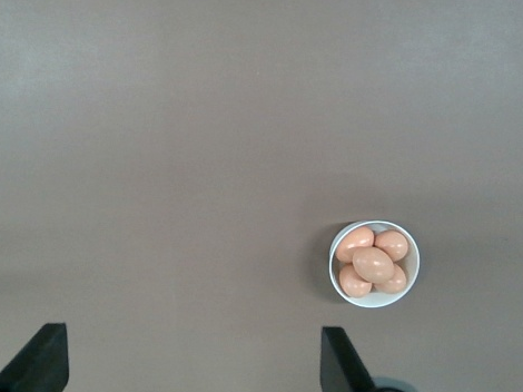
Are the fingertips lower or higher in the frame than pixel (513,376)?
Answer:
higher
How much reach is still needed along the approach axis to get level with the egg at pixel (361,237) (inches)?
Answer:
15.3 inches
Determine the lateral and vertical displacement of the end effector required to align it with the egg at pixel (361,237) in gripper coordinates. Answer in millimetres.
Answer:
right: 189 millimetres and down: 62 millimetres
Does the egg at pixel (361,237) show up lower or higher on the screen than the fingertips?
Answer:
higher
